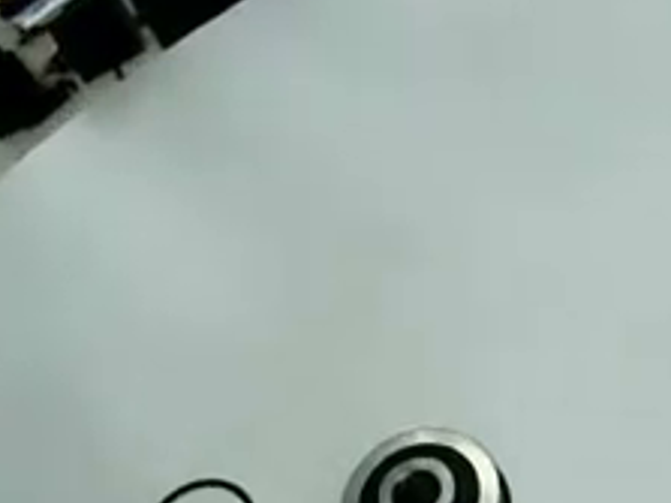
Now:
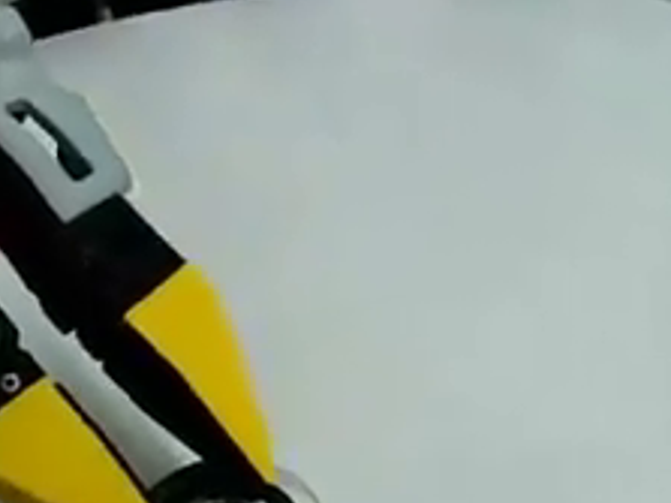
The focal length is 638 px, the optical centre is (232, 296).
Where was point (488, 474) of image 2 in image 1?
[622, 374]
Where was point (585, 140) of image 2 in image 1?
[625, 16]
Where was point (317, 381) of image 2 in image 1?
[458, 337]
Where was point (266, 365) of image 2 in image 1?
[412, 338]
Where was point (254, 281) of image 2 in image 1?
[378, 265]
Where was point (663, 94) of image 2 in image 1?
out of view
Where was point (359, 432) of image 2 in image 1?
[505, 371]
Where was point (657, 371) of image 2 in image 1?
out of view
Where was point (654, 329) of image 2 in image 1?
out of view
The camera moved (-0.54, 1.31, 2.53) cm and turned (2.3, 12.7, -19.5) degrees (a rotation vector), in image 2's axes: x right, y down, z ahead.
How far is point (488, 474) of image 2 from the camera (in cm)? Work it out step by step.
In image 1: (622, 374)
Lens distortion: too large to triangulate
Estimated depth: about 15.3 cm
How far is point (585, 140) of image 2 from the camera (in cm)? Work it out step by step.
In image 1: (625, 16)
Lens distortion: too large to triangulate
Estimated depth: about 31.0 cm
